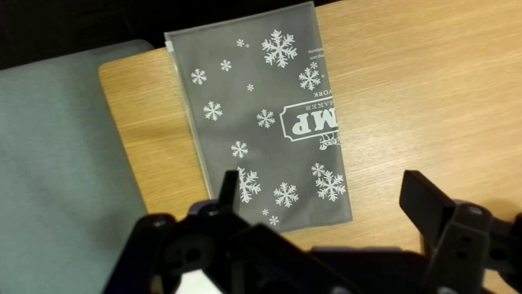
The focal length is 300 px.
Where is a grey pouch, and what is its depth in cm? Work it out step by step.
Pixel: (251, 64)
Endpoints: (238, 18), (284, 230)
Size in pixels = √((284 − 238)² + (230 − 18)²) = 217 px
Actual size ≈ 26.7 cm
Depth = focal length × actual size / size in pixels = 300 × 26.7 / 217 = 36.9 cm
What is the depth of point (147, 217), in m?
0.108
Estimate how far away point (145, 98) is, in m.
0.353
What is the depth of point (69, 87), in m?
0.607
